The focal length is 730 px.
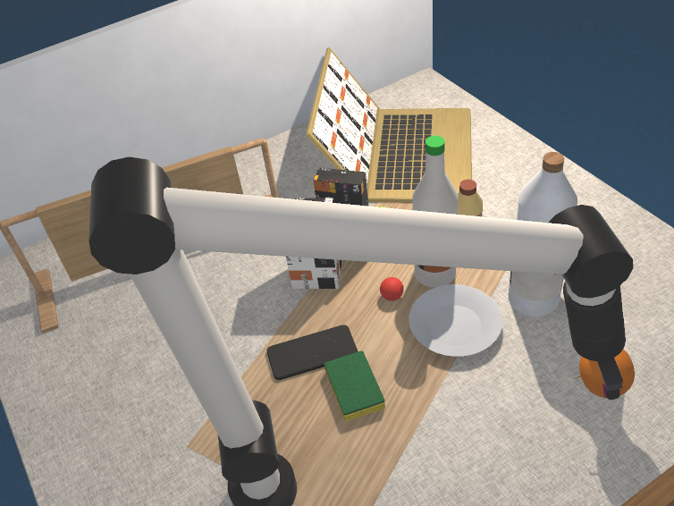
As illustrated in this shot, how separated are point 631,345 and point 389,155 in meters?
0.651

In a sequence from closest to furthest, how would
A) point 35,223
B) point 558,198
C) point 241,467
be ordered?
1. point 241,467
2. point 558,198
3. point 35,223

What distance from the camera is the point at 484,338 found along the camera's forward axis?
1223mm

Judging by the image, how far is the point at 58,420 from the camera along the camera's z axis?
1204 millimetres

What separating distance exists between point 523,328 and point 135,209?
80.6cm

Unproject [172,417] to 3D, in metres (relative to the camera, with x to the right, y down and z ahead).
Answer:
(-0.268, 0.267, 1.187)

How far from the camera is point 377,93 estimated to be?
1785mm

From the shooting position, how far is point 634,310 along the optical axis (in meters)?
1.249

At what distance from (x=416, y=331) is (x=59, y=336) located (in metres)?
0.648

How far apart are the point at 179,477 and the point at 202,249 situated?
551 millimetres

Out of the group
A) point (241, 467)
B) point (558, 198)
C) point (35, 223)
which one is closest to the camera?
point (241, 467)

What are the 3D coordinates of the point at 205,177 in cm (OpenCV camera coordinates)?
(-24.2, -13.9, 133.8)

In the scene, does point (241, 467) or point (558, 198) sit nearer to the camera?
point (241, 467)

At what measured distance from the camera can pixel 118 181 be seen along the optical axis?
655mm

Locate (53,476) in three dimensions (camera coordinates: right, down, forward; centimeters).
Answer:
(-44.0, 34.7, 113.1)

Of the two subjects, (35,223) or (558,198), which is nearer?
(558,198)

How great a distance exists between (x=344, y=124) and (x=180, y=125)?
1.145ft

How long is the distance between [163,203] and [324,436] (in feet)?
1.957

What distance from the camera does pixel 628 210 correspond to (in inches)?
55.88

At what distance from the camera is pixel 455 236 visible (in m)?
0.763

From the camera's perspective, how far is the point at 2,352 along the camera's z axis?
4.324ft

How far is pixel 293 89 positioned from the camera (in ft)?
5.430
